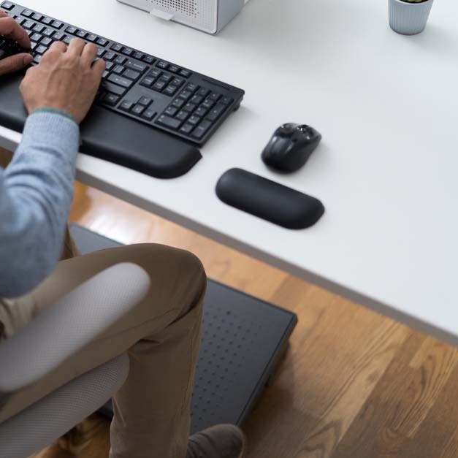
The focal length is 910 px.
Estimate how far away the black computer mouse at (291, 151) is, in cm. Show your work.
Opposite edges: (306, 124), (275, 171)
Real span ≈ 6.7 cm
Apparent span = √((306 − 275)² + (171 − 124)²) = 56 px
Depth = focal length × real span / apparent span = 910 × 6.7 / 56 = 108.9 cm
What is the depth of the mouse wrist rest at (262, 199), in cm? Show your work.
Opposite edges: (217, 180), (318, 221)
Real span ≈ 12.5 cm
Apparent span = √((318 − 217)² + (221 − 180)²) = 109 px
Depth = focal length × real span / apparent span = 910 × 12.5 / 109 = 104.4 cm
